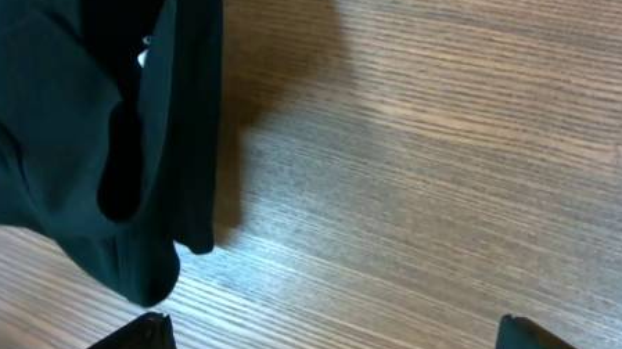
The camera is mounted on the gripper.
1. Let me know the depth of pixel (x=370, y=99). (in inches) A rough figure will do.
9
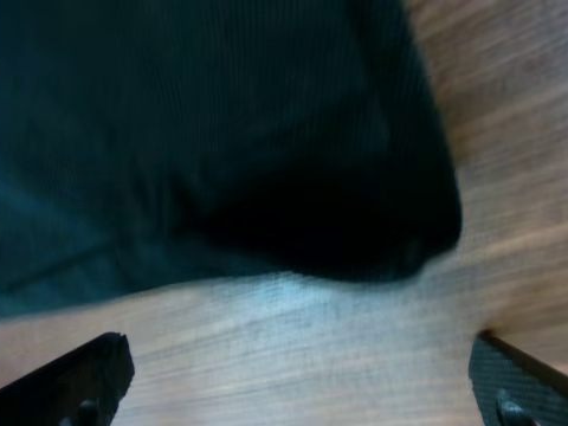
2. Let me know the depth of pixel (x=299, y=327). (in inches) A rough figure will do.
4
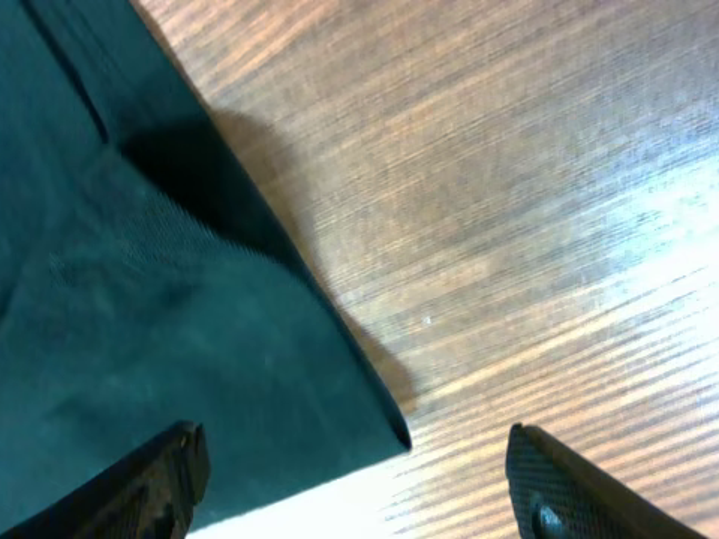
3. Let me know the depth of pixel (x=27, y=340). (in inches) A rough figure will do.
7
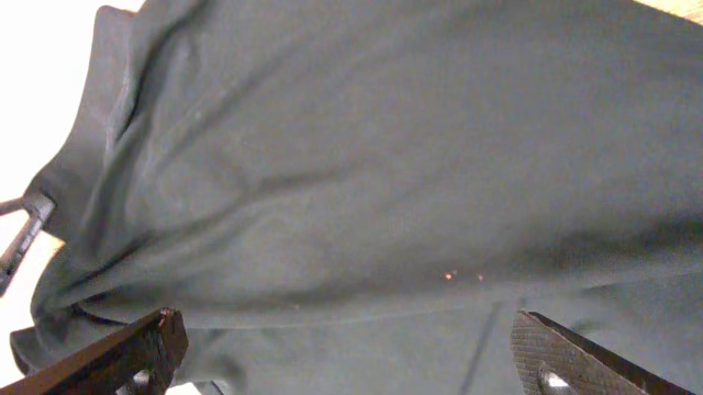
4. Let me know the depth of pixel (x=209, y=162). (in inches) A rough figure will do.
11
